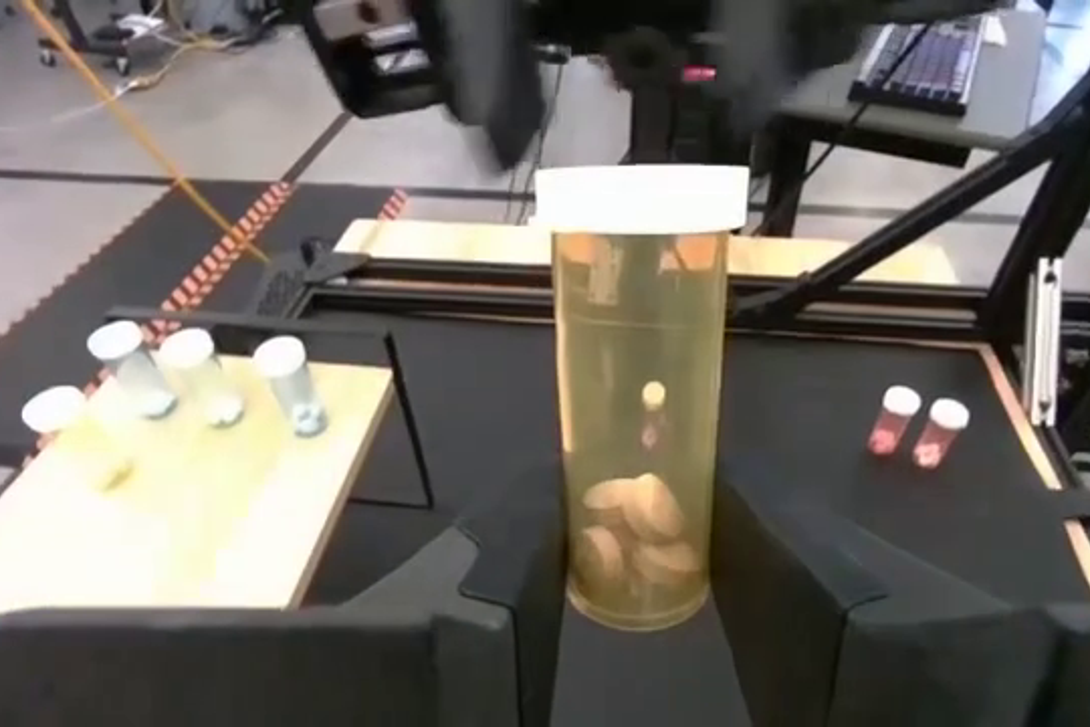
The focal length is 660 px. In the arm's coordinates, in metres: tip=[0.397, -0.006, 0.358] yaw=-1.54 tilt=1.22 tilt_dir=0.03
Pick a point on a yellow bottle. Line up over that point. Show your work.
Yellow bottle: at (642, 404)
Where the gripper would land: (636, 483)
Offset right in the picture ≈ -0.001 m
Offset up in the picture ≈ -0.008 m, after correcting for the viewing angle (in raw pixels, the point is above the landing spot)
Picture right, in the arm's axes = (cos(yaw), sin(yaw)) = (cos(-1.54), sin(-1.54)) = (0.031, -1.000)
Picture up, in the arm's axes = (-sin(yaw), cos(yaw)) = (1.000, 0.031)
Move = offset right × picture right + offset up × picture up = -0.001 × (0.031, -1.000) + (-0.008) × (1.000, 0.031) = (-0.008, 0.001) m
New position = tip + move = (0.397, -0.006) + (-0.008, 0.001) = (0.389, -0.005) m
Length of the move = √((-0.008)² + 0.001²) = 0.008 m
Lined up before the move (within 0.02 m)? 0.008 < 0.02, so yes
